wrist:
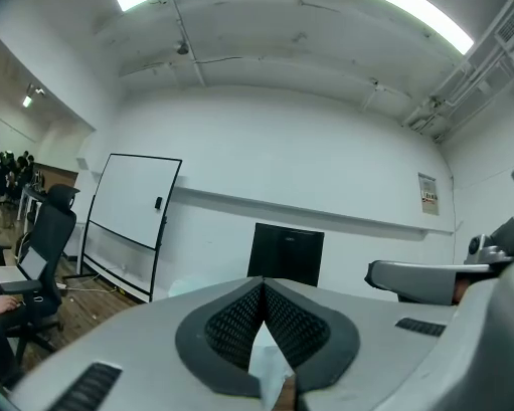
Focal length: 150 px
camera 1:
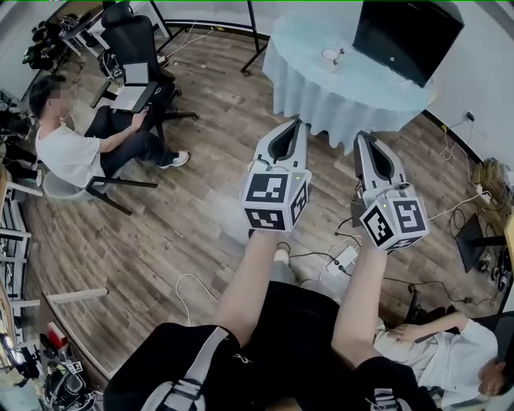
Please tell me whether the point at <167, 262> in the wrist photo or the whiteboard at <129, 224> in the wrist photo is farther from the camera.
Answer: Ranking the point at <167, 262> in the wrist photo and the whiteboard at <129, 224> in the wrist photo by depth, the farther comes out as the point at <167, 262> in the wrist photo.
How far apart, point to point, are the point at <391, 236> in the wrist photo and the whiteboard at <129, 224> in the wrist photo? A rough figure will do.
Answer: In the real scene, the point at <391, 236> in the wrist photo and the whiteboard at <129, 224> in the wrist photo are separated by 2.8 m, point to point.
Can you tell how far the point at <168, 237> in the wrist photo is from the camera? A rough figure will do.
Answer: Seen from the camera, the point at <168, 237> in the wrist photo lies at a depth of 1.6 m.
